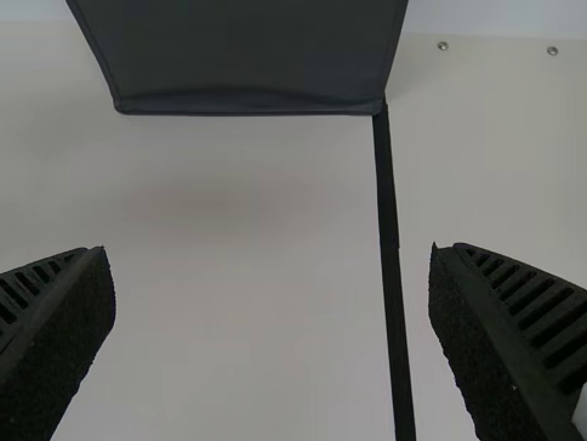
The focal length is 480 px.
Operator: Distance from camera: which is greater, pixel column 229, row 218 or pixel column 438, row 396?
[1] pixel column 229, row 218 [2] pixel column 438, row 396
Robot: [1]
Operator: I'd like the distance from the camera to pixel column 386, row 22.
[1] 42.5 centimeters [2] 84.9 centimeters
Robot: [1]
Operator: Say the depth of pixel column 490, row 243.
[1] 47.1 centimeters [2] 69.9 centimeters
Robot: [1]
Operator: Give me the range from the camera to pixel column 371, row 68.
[1] 13.1 centimeters [2] 47.9 centimeters [3] 25.1 centimeters
Robot: [2]
Operator: Find the depth of pixel column 215, row 47.
[1] 372.2 centimeters [2] 183.3 centimeters [3] 90.3 centimeters [4] 44.5 centimeters
Robot: [4]
Operator: Quick one: depth of pixel column 178, row 286?
[1] 78.9 centimeters [2] 14.2 centimeters [3] 44.5 centimeters [4] 25.1 centimeters
Robot: [3]
